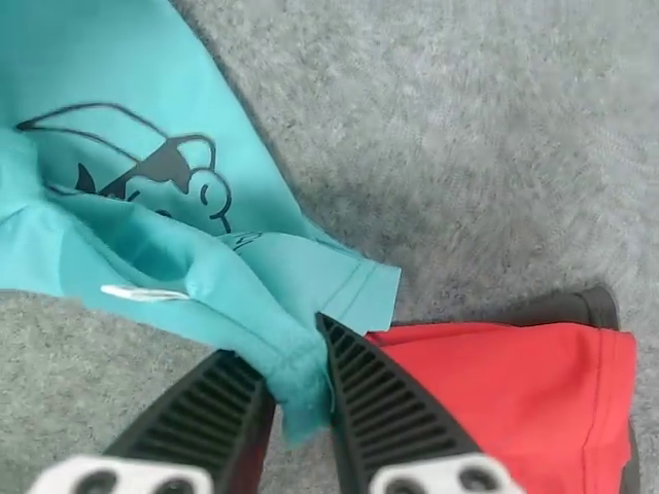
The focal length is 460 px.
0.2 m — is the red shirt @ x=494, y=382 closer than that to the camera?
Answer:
no
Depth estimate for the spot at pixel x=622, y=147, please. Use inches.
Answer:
12.5 in
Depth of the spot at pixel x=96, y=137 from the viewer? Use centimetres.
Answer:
24.2 cm
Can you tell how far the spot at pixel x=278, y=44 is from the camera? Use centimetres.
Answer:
25.9 cm
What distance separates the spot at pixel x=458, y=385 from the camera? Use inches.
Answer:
10.2 in
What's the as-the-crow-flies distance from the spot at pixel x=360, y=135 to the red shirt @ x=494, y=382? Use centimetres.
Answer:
16.2 cm
